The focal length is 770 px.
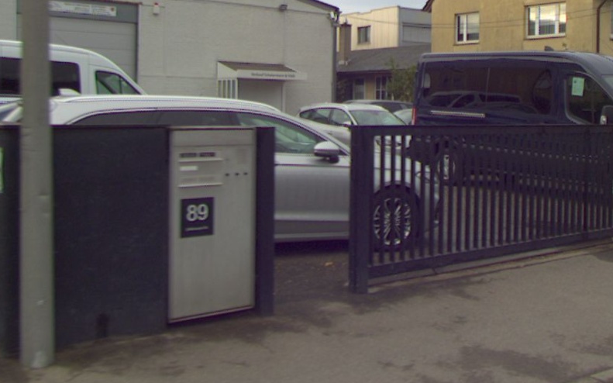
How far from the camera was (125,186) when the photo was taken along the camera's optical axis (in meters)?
4.90

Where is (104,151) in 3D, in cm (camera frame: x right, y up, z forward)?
(-123, 24, 479)

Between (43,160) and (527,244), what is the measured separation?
489 cm

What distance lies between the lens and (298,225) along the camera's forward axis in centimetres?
746

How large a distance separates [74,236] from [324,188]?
3.18 m

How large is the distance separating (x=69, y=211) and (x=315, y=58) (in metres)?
26.7

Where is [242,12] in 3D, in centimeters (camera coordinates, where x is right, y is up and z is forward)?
(-241, 649, 2878)

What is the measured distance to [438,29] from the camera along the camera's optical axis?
118ft

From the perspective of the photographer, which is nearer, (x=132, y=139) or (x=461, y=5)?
(x=132, y=139)

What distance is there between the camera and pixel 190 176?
17.1 feet

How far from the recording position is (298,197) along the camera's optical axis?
7.41 metres

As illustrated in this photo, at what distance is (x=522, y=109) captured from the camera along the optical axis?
12.9 meters

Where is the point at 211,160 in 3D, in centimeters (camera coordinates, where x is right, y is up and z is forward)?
(-64, 21, 528)

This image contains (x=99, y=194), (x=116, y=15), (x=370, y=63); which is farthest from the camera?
(x=370, y=63)

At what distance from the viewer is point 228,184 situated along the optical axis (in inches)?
211

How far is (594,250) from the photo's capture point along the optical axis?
803cm

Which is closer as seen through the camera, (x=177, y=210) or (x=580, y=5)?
(x=177, y=210)

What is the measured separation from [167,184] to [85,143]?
2.12 ft

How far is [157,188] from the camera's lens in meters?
5.02

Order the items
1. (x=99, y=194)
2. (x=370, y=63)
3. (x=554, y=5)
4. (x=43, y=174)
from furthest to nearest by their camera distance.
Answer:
(x=370, y=63) > (x=554, y=5) > (x=99, y=194) > (x=43, y=174)

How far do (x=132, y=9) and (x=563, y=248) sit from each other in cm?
2135

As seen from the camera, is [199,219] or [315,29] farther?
[315,29]

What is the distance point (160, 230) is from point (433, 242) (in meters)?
3.98
